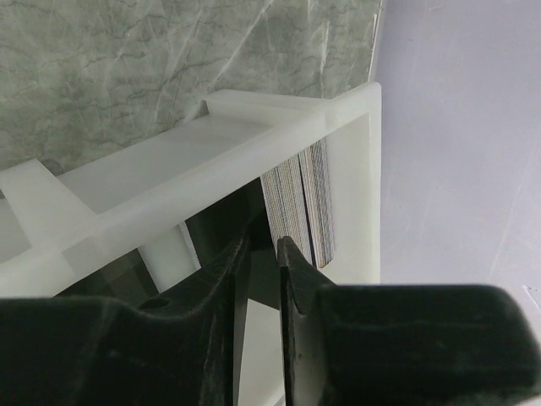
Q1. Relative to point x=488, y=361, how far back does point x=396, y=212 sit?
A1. 299 mm

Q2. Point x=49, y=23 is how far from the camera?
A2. 118 mm

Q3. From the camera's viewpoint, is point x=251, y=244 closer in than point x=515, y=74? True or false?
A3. true

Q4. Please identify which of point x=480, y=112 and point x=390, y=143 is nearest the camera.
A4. point x=480, y=112

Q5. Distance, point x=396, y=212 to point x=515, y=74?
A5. 147 mm

